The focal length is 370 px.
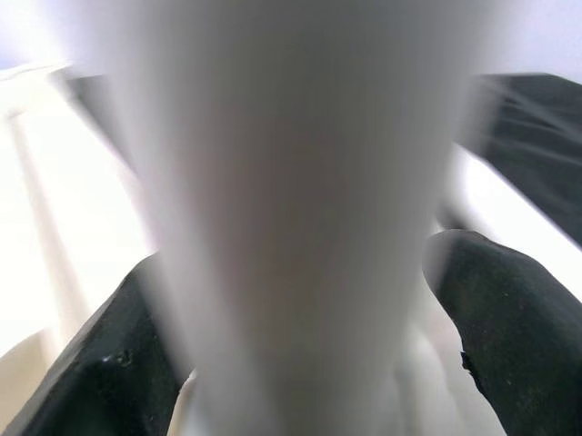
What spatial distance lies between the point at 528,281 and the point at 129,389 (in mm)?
74

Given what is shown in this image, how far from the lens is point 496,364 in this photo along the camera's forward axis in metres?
0.07

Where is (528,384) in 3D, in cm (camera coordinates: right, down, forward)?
(4.1, 3.0, 6.3)

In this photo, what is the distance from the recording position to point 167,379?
73mm

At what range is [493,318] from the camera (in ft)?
0.24

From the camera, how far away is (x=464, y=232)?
0.09m

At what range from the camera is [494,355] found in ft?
0.24

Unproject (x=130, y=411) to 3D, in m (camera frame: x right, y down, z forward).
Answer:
(-0.028, 0.035, 0.064)

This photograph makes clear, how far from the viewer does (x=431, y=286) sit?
97 millimetres

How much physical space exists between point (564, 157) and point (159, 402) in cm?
30.6

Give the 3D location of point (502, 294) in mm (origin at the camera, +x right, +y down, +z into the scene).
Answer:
(42, 16, 71)

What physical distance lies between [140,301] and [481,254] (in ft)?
0.23

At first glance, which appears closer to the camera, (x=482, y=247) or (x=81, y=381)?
(x=81, y=381)

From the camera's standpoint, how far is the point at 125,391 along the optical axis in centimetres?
6.3

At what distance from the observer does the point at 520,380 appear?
2.56 inches

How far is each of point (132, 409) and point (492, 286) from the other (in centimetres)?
7.2

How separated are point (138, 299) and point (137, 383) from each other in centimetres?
1.5

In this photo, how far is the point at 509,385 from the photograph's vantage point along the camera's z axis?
67 mm
